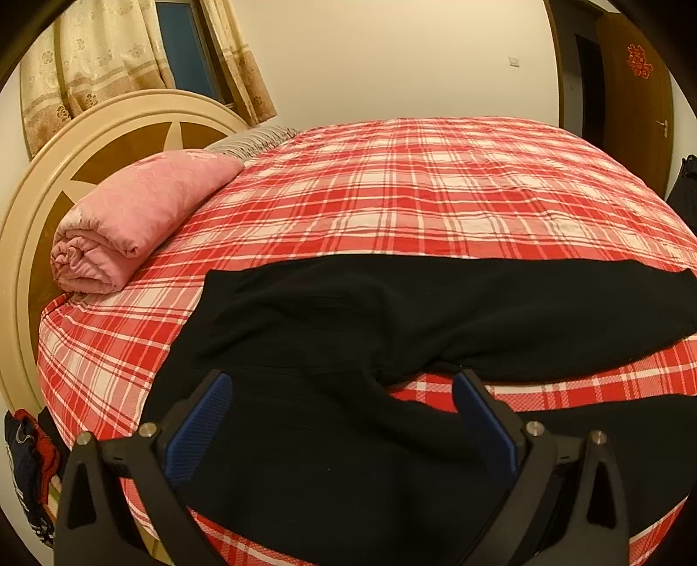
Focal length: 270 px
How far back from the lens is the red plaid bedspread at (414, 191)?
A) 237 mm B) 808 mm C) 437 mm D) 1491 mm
C

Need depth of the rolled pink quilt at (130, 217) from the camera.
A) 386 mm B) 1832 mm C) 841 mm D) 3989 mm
A

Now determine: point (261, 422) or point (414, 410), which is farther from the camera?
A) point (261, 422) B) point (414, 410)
A

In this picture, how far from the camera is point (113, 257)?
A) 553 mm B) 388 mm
B

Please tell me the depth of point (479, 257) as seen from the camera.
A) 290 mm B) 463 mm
A

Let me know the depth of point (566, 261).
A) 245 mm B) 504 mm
A

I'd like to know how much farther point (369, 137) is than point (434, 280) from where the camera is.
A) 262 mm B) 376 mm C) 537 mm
C

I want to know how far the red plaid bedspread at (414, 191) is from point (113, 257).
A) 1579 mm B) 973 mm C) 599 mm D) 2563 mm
C

